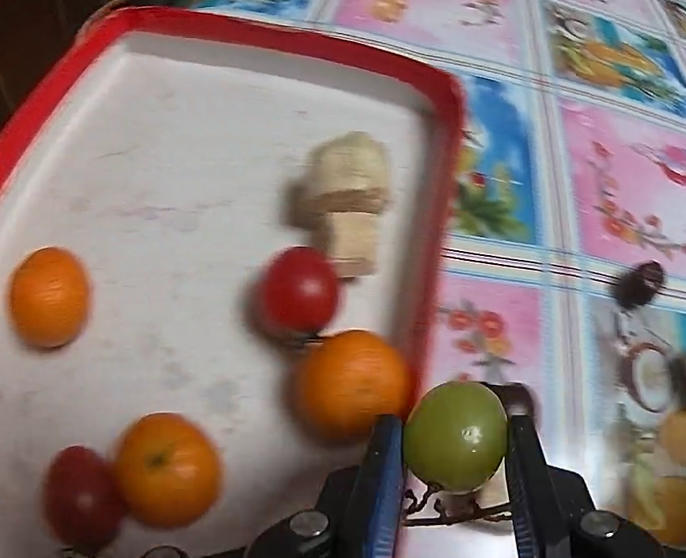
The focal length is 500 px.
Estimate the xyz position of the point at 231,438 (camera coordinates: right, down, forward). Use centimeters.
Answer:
(-4.0, 5.3, 16.3)

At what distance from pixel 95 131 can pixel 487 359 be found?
214 millimetres

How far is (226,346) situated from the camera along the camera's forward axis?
0.18 m

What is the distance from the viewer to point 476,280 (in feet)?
0.67

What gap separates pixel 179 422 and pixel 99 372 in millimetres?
50

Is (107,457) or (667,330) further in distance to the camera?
(667,330)

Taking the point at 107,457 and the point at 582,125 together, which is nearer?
the point at 107,457

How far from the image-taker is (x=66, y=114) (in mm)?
220

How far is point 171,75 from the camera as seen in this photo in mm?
244

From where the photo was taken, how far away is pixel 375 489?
86 mm

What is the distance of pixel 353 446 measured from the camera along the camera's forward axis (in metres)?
0.17

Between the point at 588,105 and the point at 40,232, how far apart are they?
0.31 metres

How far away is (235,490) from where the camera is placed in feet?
0.51

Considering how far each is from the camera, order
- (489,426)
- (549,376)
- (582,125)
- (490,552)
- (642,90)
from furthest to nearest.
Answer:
(642,90) > (582,125) > (549,376) > (490,552) > (489,426)

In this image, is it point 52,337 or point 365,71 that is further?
point 365,71

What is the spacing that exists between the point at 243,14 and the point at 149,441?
0.26 metres

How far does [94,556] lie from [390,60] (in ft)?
0.80

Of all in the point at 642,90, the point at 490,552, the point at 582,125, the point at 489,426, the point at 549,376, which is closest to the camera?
the point at 489,426

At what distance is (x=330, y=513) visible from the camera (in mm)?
83

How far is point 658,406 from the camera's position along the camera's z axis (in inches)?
6.97

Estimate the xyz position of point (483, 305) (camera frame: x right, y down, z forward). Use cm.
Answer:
(5.7, 1.1, 19.9)

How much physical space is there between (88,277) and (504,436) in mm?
166

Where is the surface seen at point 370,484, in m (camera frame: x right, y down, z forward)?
(0.004, 0.038, 0.088)
